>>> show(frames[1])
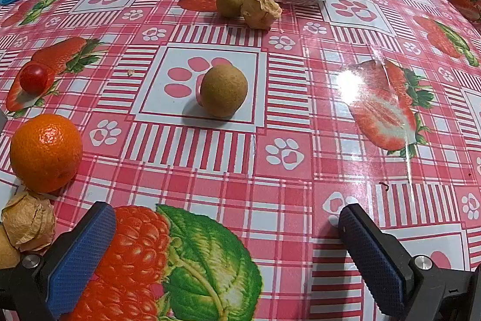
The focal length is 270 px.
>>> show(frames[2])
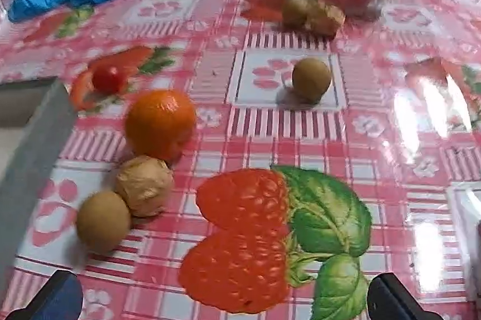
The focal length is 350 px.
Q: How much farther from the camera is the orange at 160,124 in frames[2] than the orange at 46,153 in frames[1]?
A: 6.4 centimeters
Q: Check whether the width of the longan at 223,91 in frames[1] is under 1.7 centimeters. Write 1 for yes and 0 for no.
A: 0
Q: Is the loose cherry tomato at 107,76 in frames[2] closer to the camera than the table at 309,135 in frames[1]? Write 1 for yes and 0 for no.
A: 0
